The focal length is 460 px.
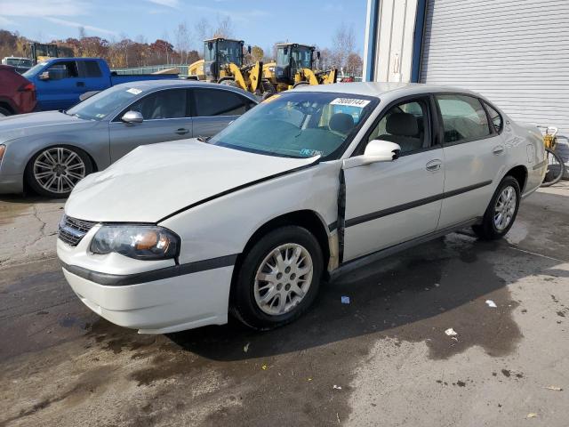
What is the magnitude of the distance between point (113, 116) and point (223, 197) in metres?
4.34

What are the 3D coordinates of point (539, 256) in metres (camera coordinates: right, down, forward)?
(2.61, 0.44, 4.77)

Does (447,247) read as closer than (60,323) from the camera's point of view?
No

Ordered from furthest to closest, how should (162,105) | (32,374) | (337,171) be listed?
(162,105) > (337,171) > (32,374)

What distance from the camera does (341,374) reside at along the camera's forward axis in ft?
9.03

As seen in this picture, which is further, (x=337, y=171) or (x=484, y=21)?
(x=484, y=21)

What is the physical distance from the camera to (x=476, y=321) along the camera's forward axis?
341cm

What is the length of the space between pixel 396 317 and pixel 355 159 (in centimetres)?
120

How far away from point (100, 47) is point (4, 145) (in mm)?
76984

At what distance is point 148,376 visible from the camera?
107 inches

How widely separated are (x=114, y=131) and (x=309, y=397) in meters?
5.04

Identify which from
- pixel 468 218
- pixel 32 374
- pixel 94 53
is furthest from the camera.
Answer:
pixel 94 53

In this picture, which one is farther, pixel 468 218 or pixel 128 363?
pixel 468 218

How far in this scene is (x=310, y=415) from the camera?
2.42 m

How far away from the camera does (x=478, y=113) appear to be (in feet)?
15.1

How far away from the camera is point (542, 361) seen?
2.94 metres

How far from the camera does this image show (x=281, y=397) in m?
2.55

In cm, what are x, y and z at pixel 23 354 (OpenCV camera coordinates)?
(-164, 88, 292)

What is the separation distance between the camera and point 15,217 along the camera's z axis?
5555 millimetres

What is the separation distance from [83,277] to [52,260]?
6.48 feet

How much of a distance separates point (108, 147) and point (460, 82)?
797cm

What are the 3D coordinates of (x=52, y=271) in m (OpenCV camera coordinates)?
(-2.05, 0.52, 4.12)

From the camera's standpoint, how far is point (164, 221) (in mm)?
2566
